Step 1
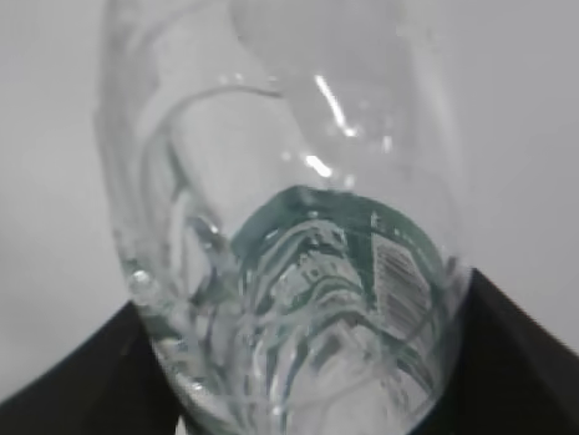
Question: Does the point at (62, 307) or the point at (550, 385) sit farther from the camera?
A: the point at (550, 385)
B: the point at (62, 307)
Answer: B

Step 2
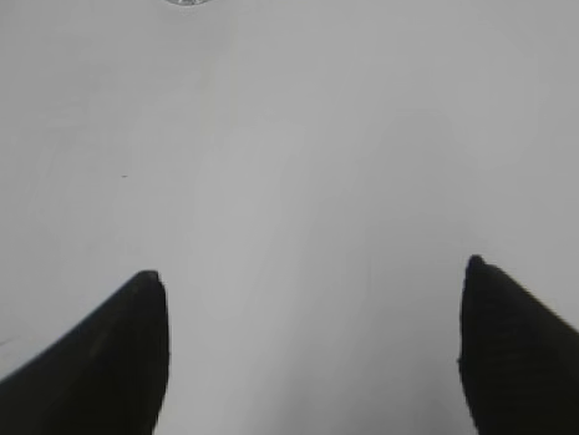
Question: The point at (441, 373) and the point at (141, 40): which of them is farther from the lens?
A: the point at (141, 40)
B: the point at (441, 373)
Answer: A

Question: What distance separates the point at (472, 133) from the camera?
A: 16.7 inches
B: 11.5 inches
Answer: A

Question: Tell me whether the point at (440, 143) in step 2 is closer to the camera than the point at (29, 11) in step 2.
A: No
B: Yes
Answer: B

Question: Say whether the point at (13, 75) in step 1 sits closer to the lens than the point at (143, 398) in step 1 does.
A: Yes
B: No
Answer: B

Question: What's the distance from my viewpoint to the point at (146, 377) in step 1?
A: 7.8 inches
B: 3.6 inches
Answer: B

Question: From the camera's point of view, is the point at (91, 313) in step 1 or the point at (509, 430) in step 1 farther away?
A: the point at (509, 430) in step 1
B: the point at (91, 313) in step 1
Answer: B

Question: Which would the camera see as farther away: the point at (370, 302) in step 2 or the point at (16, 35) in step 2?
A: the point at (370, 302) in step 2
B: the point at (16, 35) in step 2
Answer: B

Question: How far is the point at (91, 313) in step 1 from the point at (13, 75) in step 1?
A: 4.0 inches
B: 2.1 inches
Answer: A

